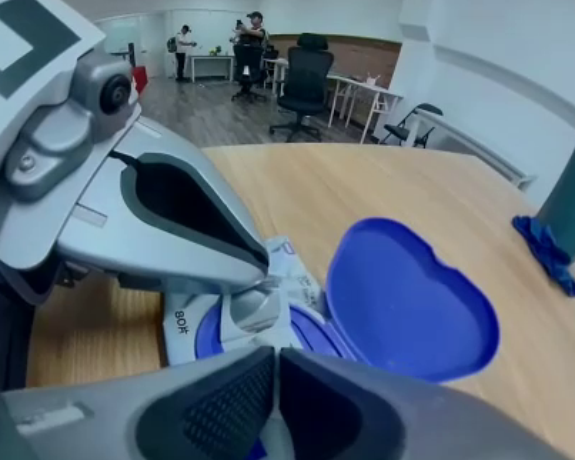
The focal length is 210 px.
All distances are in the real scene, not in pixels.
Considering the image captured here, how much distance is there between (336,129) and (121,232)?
3.31 metres

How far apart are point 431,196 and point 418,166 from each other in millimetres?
131

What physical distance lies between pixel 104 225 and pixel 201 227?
62 millimetres

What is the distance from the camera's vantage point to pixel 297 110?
2.14 meters

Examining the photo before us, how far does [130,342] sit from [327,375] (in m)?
0.12

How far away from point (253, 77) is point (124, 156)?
13.247 feet

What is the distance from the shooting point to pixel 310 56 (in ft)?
6.45

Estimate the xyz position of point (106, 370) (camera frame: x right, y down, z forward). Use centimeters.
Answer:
(-11.3, 8.7, 9.3)

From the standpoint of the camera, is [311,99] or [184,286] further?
[311,99]

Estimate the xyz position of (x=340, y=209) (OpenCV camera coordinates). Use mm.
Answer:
(63, -25, 251)

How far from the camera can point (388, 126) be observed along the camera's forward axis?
2.22 meters

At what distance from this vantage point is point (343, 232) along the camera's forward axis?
0.727 feet

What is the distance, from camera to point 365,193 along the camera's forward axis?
11.43 inches

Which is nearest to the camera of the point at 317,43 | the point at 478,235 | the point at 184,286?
the point at 184,286

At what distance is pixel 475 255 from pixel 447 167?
34.7cm

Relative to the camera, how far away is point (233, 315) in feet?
0.37

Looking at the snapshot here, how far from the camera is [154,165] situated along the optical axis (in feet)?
0.33

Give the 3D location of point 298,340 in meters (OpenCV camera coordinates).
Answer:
(0.007, 0.061, 0.110)

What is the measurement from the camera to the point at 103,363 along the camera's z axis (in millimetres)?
96

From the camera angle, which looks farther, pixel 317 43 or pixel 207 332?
pixel 317 43

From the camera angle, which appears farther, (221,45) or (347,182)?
(221,45)

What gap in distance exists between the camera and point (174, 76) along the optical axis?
15.416 feet

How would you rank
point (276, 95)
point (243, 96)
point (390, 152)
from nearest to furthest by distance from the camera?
point (390, 152), point (243, 96), point (276, 95)
